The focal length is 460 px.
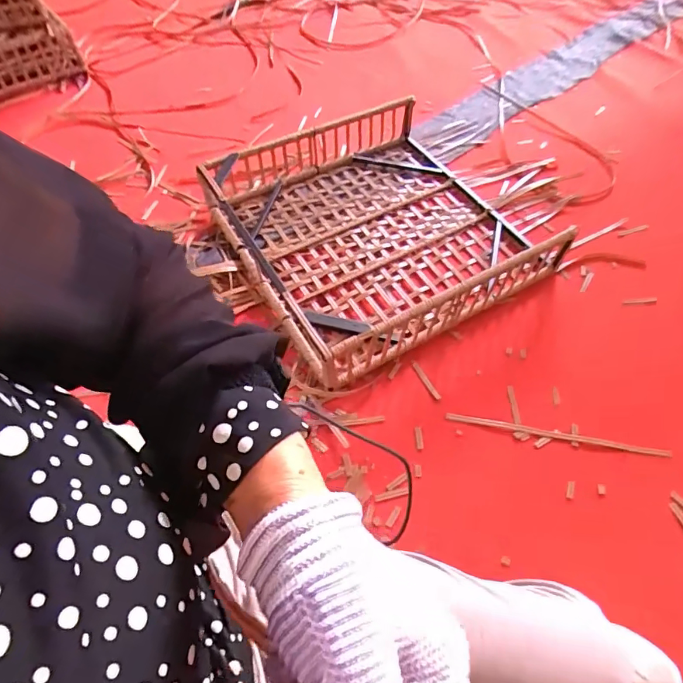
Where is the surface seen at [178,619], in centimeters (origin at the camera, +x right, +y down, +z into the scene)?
(-6.3, 10.7, 17.7)

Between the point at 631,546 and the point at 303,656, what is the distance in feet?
2.600

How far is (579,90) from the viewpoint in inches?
55.47

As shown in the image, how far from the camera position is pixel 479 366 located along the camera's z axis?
88.8 centimetres

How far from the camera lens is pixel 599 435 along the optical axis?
0.819m

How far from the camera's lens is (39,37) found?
1415mm

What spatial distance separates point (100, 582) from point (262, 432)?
75mm

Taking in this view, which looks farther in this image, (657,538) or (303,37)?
(303,37)

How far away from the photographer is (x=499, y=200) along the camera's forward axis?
3.778 feet

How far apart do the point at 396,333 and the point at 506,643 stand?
0.658 metres

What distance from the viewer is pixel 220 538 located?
0.233 metres

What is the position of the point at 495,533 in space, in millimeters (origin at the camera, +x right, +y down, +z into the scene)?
(265, 328, 772)

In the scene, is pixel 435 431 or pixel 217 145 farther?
pixel 217 145

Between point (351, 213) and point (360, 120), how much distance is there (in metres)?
0.257

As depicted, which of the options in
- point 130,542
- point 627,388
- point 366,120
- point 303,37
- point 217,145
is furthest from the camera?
point 303,37

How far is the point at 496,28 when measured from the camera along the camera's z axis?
68.99 inches

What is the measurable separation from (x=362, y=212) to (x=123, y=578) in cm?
107.2

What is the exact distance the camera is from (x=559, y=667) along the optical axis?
29.9 cm

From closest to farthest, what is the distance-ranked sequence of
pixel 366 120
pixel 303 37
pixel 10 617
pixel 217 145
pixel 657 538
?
pixel 10 617 → pixel 657 538 → pixel 366 120 → pixel 217 145 → pixel 303 37

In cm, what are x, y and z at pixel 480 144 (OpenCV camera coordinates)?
(40.1, -56.4, 130.8)

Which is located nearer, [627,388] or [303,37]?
[627,388]

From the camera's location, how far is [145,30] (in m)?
1.661

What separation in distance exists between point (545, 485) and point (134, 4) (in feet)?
7.332
